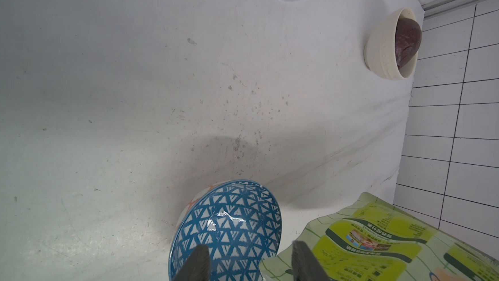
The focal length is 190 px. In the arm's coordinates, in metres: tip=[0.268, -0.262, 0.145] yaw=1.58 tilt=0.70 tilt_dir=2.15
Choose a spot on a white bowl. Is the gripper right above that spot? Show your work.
White bowl: pixel (379, 52)
Spot straight below the gripper: (172, 183)
Error right in the picture ≈ 0.345 m
Error up in the picture ≈ 0.167 m
Picture right, in the arm's axes = (cos(yaw), sin(yaw)) = (cos(1.58), sin(1.58)) = (-0.009, 1.000)
Picture up, in the arm's axes = (-sin(yaw), cos(yaw)) = (-1.000, -0.009)
Move = error right × picture right + error up × picture up = 0.345 × (-0.009, 1.000) + 0.167 × (-1.000, -0.009) = (-0.170, 0.343) m
Goal = tip + move = (0.268, -0.262) + (-0.170, 0.343) = (0.098, 0.081) m
Distance to move = √((-0.170)² + 0.343²) = 0.383 m
Lined up (within 0.02 m)? 0.383 ≥ 0.02, so no
